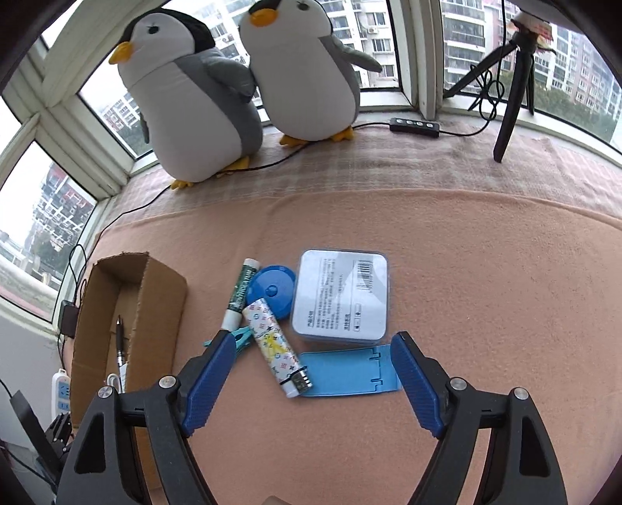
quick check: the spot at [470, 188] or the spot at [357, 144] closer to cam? spot at [470, 188]
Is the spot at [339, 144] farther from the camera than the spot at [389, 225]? Yes.
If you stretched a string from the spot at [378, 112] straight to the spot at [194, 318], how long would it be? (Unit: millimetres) 378
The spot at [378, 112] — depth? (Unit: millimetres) 301
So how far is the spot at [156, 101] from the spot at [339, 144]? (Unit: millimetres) 254
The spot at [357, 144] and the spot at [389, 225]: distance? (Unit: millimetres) 139
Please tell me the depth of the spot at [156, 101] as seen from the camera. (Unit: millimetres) 199
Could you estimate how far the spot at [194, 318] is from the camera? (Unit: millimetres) 230
